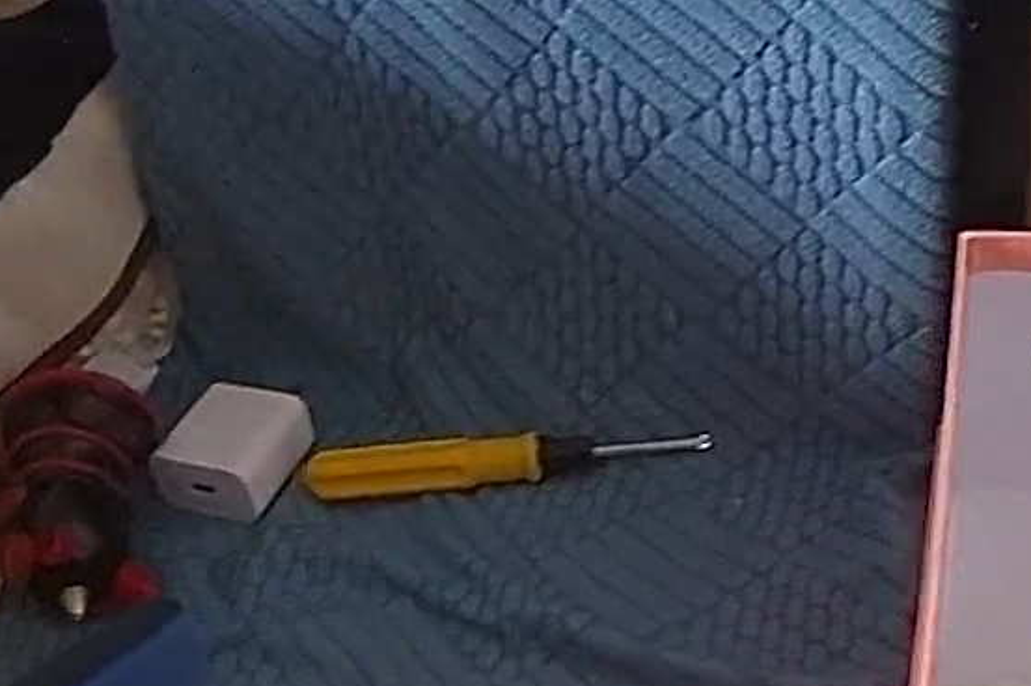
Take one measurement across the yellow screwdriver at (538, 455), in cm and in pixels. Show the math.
Actual size ~ 16.7 cm
Opposite edges: (302, 480), (711, 438)
Size in the image = sqrt((711 - 302)**2 + (480 - 438)**2) = 411 px
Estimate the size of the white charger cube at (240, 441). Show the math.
Actual size ~ 6.3 cm
Opposite edges: (190, 512), (276, 392)
Size in the image = sqrt((276 - 190)**2 + (512 - 392)**2) = 148 px
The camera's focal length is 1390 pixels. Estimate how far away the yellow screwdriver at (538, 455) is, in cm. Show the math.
Distance from the camera = focal length * actual size / size in the image = 1390 * 16.7 / 411 = 56.5 cm
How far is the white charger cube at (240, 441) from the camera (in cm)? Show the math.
Distance from the camera = focal length * actual size / size in the image = 1390 * 6.3 / 148 = 59.2 cm
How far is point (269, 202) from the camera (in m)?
0.586
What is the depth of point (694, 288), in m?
0.544
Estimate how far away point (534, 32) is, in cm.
51.4
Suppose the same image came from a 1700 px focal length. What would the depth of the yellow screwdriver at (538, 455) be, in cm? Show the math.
Distance from the camera = focal length * actual size / size in the image = 1700 * 16.7 / 411 = 69.1 cm
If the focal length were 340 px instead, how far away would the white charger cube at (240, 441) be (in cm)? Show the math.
Distance from the camera = focal length * actual size / size in the image = 340 * 6.3 / 148 = 14.5 cm
